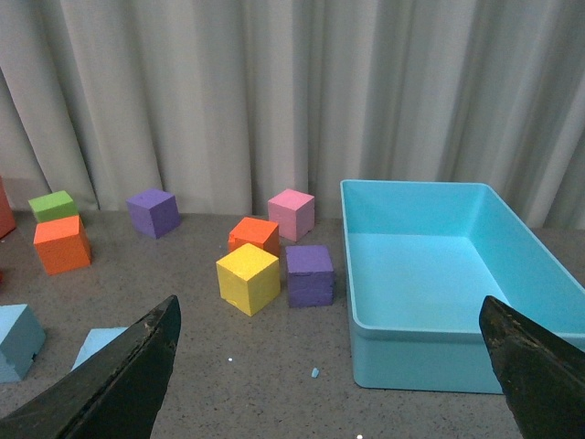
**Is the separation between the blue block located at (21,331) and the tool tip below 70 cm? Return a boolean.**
true

